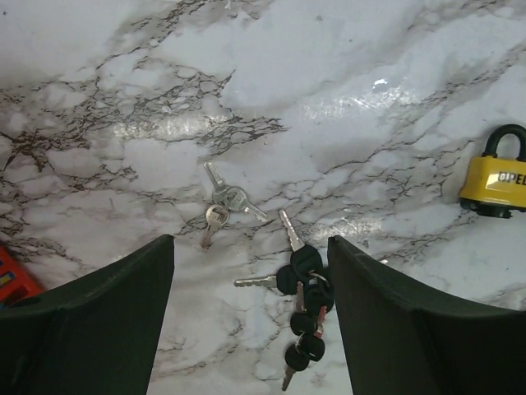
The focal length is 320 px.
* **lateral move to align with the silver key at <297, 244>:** Right 3.3 cm.
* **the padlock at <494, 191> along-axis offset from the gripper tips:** 7.9 cm.
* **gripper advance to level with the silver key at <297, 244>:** 6.3 cm.
